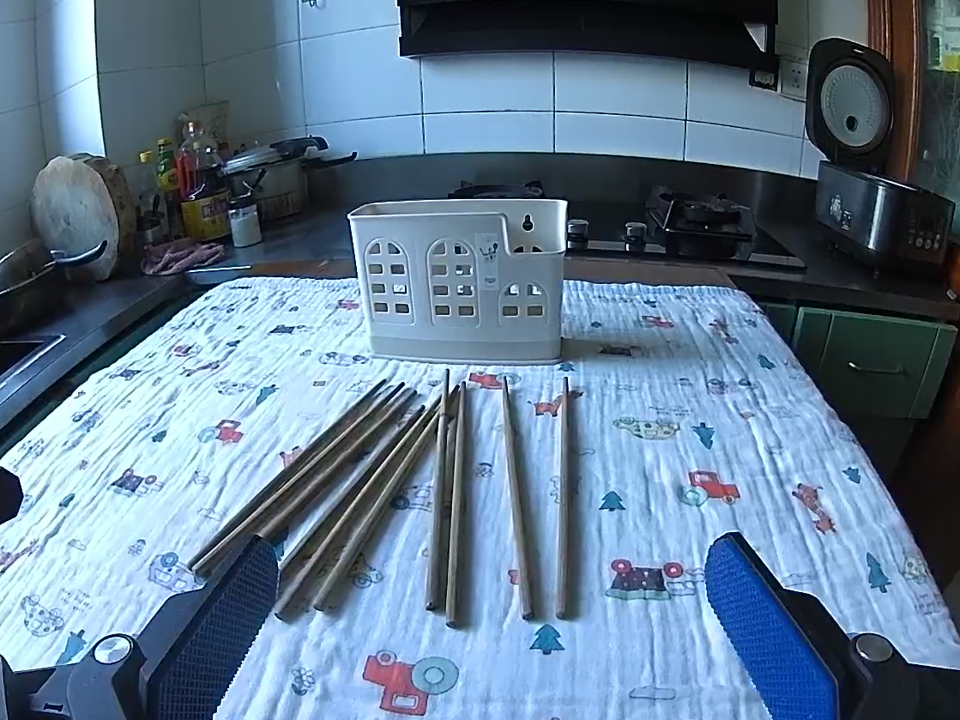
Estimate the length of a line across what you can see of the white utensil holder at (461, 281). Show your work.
Real size ≈ 18.8 cm
Edge pixels: (359, 281), (561, 281)
Size in the image = 561 - 359 = 202 px
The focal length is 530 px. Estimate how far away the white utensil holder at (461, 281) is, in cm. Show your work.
Depth = focal length * real size / size in the image = 530 * 18.8 / 202 = 49.3 cm
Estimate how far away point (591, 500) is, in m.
0.333
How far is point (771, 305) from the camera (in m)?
0.798
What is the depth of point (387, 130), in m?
1.240
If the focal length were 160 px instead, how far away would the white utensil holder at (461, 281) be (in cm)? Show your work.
Depth = focal length * real size / size in the image = 160 * 18.8 / 202 = 14.9 cm
